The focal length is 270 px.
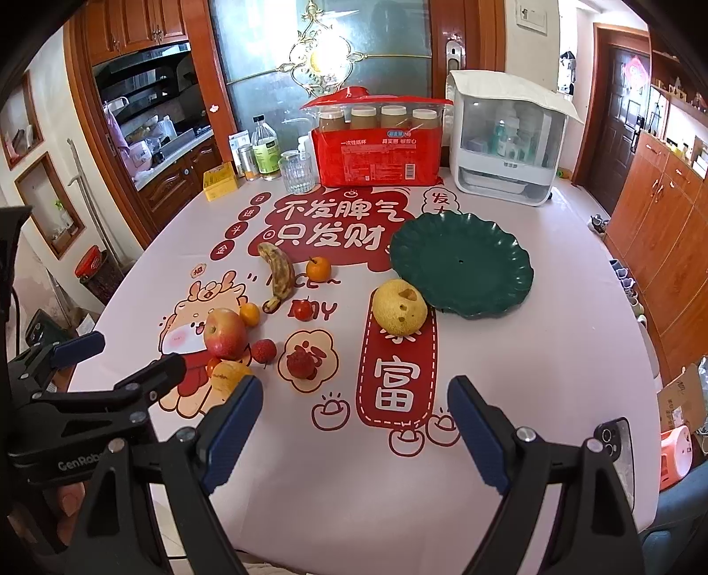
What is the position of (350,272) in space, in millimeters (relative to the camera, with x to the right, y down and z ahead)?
(-7, -51, 431)

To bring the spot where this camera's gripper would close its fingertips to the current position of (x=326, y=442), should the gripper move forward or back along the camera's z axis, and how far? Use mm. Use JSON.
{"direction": "forward", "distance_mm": 144}

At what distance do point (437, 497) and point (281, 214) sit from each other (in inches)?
23.12

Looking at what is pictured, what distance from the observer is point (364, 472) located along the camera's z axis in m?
0.25

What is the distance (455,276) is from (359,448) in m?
0.28

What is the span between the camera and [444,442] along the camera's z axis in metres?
0.26

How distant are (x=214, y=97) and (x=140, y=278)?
59.1 cm

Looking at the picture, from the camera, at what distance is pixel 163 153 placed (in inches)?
45.78

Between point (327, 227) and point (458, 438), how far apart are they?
0.43 meters

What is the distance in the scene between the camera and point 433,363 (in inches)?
12.67

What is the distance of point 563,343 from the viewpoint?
0.31 metres

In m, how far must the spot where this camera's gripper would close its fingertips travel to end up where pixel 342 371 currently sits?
0.20

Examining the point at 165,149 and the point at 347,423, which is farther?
the point at 165,149

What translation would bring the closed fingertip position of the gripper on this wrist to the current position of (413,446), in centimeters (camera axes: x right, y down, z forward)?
(6.3, 11.8, 13.3)

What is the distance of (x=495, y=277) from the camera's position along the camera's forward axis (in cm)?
38.3

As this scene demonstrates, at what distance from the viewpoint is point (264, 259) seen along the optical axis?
473mm

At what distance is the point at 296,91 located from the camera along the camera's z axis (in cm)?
57.8

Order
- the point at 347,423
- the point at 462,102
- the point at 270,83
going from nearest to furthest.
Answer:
the point at 347,423
the point at 462,102
the point at 270,83

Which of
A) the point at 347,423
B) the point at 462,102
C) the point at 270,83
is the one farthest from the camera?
the point at 270,83

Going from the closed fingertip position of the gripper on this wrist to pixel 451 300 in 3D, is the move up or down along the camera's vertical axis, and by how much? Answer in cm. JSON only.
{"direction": "up", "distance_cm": 4.2}

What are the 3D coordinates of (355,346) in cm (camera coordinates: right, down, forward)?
(0.1, 5.5, 34.7)

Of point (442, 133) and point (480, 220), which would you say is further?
point (442, 133)

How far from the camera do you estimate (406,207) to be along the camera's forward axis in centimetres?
53.7

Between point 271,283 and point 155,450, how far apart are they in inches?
15.11

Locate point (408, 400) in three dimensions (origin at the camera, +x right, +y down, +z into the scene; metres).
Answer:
(0.062, 0.111, 0.296)

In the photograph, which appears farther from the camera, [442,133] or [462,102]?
[442,133]

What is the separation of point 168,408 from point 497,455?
1.328 ft
